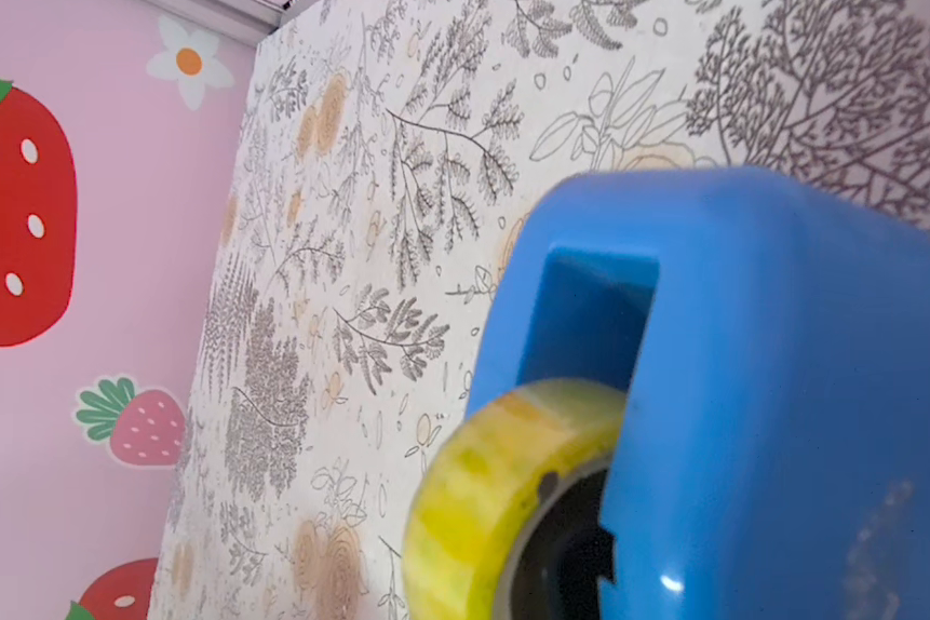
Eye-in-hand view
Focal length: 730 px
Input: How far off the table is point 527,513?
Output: 5.8 cm
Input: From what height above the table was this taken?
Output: 10.2 cm
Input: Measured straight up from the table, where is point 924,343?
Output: 2.6 cm
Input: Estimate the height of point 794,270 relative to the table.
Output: 4.5 cm
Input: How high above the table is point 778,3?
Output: 0.0 cm
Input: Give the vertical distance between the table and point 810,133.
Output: 0.0 cm
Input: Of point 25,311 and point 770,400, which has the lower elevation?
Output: Point 770,400
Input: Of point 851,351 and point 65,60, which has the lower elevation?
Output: Point 851,351
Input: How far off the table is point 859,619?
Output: 2.4 cm
